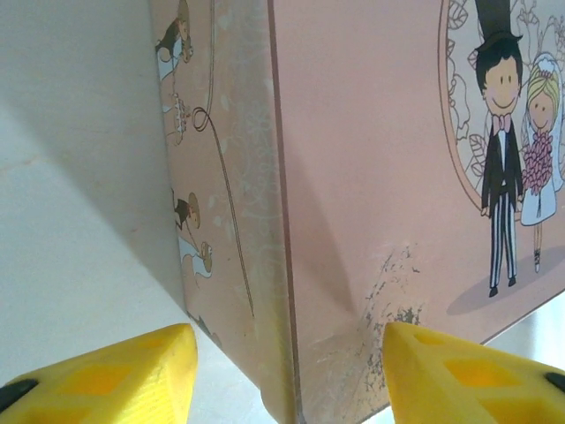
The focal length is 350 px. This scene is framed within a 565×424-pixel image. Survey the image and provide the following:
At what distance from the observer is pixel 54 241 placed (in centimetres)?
12.4

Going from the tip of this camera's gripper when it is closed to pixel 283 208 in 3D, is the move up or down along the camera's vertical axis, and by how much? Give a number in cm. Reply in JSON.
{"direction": "up", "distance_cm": 3.6}

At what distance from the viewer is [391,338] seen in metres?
0.086

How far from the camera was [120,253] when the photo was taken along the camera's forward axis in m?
0.137

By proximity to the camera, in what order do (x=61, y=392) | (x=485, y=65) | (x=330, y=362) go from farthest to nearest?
(x=485, y=65), (x=330, y=362), (x=61, y=392)

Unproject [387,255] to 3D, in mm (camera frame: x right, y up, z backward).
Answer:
(31, -13, -102)

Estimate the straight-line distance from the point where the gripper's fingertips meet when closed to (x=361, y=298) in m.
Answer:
0.023

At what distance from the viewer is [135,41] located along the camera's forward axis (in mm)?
133

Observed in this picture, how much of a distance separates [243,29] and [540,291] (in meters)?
0.170

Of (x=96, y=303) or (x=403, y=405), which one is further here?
(x=96, y=303)

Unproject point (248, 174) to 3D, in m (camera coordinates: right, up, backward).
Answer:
(-0.009, 0.009, -0.086)

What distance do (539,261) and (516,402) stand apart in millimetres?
126

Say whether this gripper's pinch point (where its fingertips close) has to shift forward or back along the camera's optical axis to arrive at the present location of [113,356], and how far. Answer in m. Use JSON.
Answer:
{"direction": "back", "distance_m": 0.021}

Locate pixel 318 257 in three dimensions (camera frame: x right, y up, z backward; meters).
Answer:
(0.009, -0.011, -0.087)

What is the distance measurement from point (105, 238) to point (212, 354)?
0.073 meters

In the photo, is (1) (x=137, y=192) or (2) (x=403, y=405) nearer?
(2) (x=403, y=405)

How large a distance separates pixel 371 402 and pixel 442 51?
0.355ft

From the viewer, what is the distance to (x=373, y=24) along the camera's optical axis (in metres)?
0.089

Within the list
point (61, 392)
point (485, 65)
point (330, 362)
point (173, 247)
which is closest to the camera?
point (61, 392)

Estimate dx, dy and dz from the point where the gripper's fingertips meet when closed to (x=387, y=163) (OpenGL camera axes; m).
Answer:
(0.028, 0.048, -0.004)

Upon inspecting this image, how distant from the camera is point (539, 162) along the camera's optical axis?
0.147 meters

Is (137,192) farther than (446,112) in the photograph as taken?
Yes

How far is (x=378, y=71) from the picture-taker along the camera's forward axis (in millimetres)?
92

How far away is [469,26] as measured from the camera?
0.365 ft

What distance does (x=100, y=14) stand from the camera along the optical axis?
0.413ft

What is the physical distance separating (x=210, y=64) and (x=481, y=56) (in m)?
0.091
